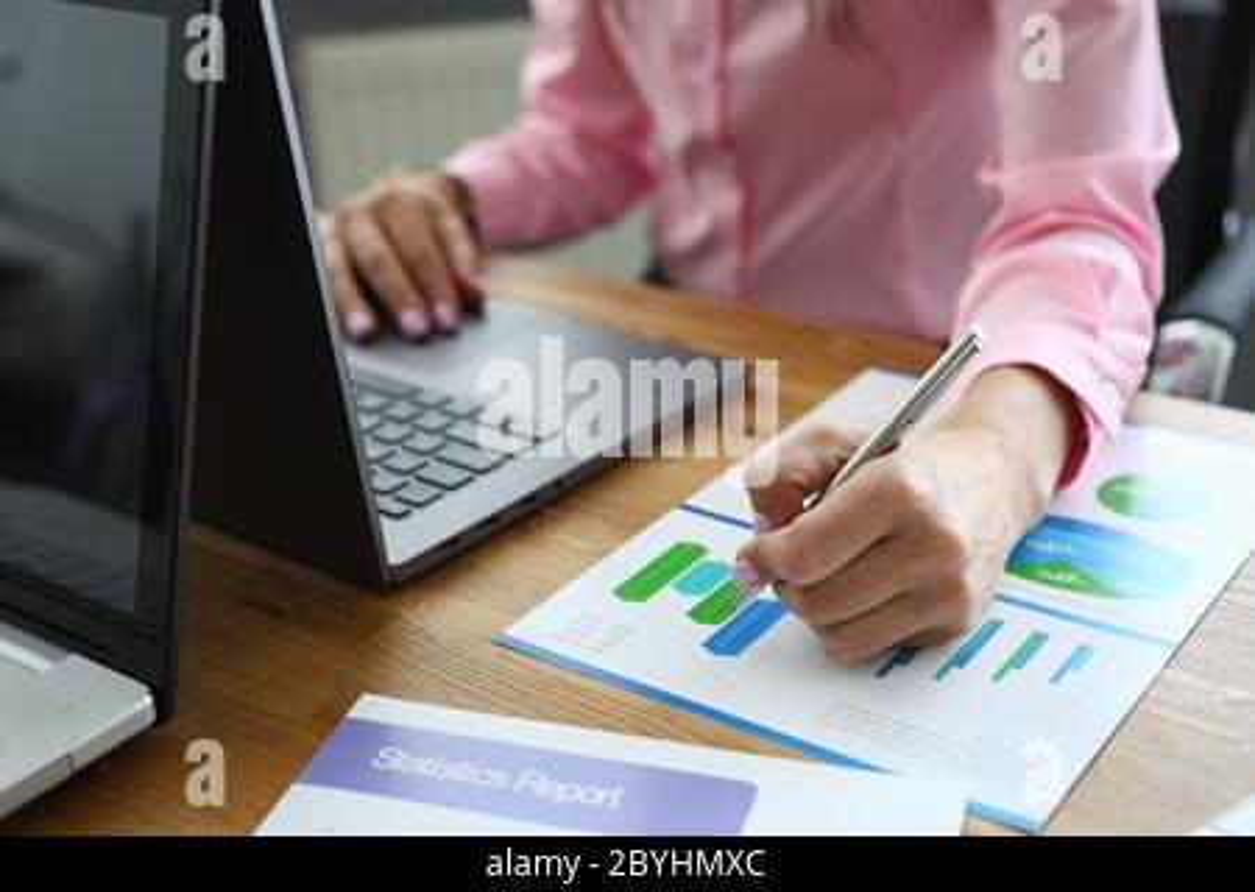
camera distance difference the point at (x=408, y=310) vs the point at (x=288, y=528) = 20.9 centimetres
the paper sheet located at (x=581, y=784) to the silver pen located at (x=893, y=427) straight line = 17.9 centimetres
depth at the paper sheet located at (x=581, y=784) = 72.0 centimetres
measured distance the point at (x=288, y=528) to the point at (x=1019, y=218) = 37.3 centimetres
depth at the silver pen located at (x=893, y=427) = 78.0 centimetres
